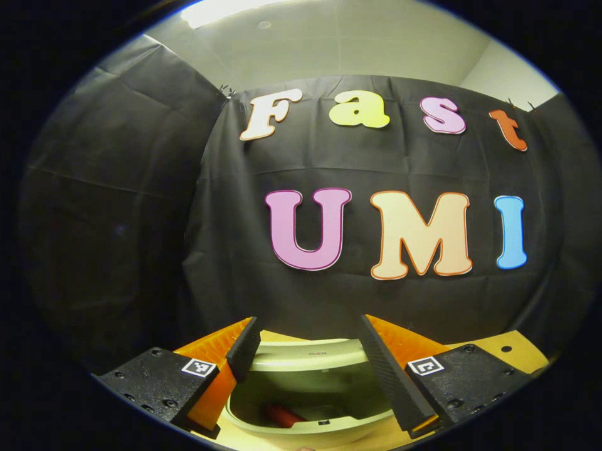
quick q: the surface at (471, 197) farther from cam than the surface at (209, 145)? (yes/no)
no
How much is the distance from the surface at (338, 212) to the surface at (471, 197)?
470 mm
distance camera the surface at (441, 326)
490 mm
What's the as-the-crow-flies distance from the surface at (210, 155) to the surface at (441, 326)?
1220 mm
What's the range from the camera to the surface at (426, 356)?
67 mm
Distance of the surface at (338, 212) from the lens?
609 mm
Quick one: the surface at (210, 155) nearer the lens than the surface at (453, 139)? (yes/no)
no
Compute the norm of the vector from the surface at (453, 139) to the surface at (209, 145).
1018 mm
